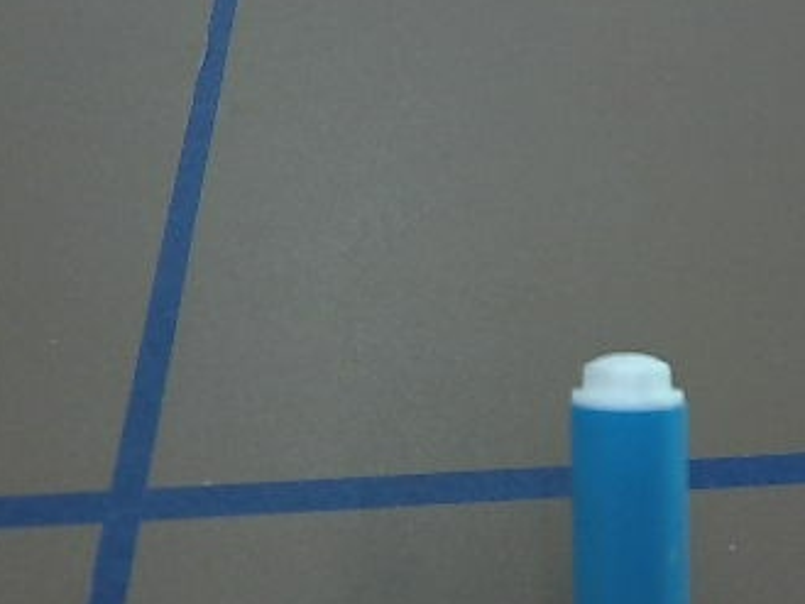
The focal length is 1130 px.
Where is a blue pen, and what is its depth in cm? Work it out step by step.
Location: (627, 409)
Edges: (576, 553), (686, 552)
Size in the image = sqrt((686 - 576)**2 + (553 - 552)**2) = 110 px
Real size ~ 2.1 cm
Depth = focal length * real size / size in the image = 1130 * 2.1 / 110 = 21.6 cm
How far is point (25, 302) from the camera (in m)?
0.371
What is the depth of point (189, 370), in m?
0.354
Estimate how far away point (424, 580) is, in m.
0.306
